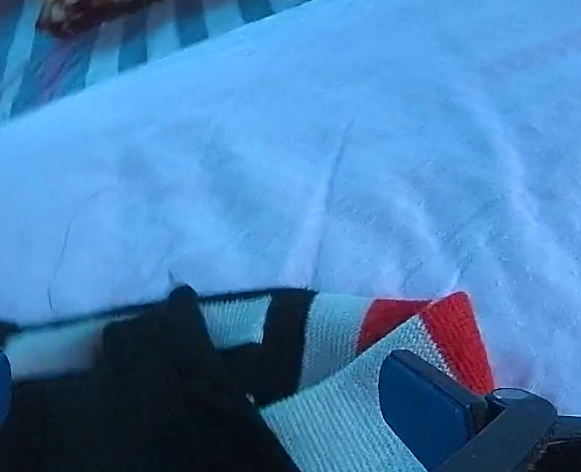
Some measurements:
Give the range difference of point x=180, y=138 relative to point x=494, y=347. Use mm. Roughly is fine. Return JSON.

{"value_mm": 119}

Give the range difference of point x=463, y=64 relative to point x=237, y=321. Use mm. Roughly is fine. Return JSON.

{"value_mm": 65}

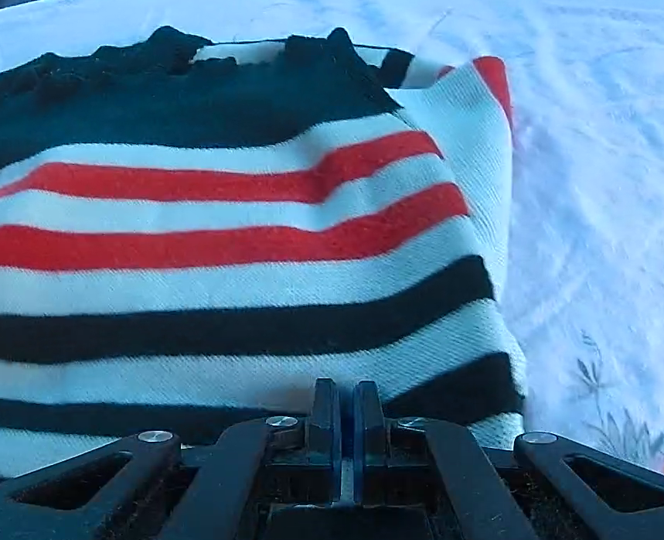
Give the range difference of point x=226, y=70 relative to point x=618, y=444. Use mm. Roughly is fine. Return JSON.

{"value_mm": 143}

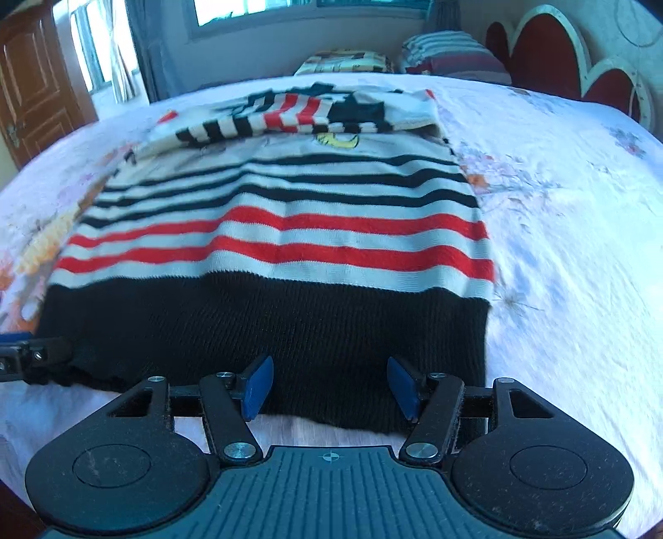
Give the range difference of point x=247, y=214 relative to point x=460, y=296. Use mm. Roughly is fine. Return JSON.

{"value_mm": 57}

